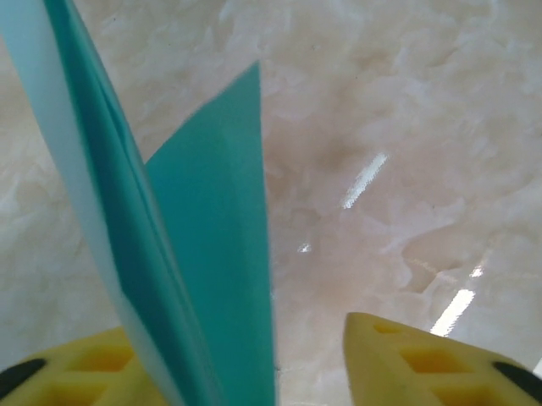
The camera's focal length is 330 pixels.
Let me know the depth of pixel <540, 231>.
~7.3 inches
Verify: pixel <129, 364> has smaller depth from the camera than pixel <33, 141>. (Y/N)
Y
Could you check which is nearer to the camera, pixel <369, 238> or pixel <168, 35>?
pixel <369, 238>
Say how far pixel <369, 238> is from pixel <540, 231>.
~3.7 inches
